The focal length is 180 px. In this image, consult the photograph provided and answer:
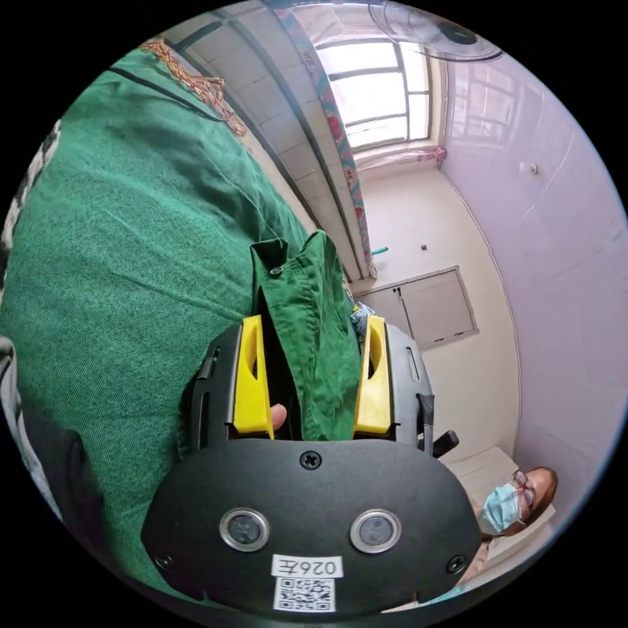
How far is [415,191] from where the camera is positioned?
340.6cm

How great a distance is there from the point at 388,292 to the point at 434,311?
0.977 m

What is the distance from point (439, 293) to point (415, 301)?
1.795ft

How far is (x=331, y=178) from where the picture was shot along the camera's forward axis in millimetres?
1292

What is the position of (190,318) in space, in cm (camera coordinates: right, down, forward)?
(-13.4, -0.2, 16.8)

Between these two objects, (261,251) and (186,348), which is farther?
(261,251)

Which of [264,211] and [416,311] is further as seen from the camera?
[416,311]

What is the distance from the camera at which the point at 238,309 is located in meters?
0.246

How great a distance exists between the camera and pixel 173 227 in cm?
16.1

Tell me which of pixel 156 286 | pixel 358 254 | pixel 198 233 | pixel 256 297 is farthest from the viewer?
pixel 358 254

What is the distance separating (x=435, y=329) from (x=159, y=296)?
379.1 cm

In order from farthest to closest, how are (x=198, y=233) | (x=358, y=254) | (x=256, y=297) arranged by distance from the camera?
(x=358, y=254)
(x=256, y=297)
(x=198, y=233)

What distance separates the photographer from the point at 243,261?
0.290 metres

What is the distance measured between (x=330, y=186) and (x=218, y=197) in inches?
59.78

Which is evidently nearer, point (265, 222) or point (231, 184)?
point (231, 184)

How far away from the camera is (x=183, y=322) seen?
0.158m

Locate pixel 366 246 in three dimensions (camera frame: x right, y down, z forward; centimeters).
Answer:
(71.8, -106.7, 247.6)

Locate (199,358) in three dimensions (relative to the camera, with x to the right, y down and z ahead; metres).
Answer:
(-0.120, 0.039, 0.163)

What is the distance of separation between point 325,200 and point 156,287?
1.807 meters

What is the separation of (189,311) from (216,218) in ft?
0.581

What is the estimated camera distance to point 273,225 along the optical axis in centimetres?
41.0

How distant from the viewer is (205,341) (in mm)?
178

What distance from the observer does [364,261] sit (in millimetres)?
2962
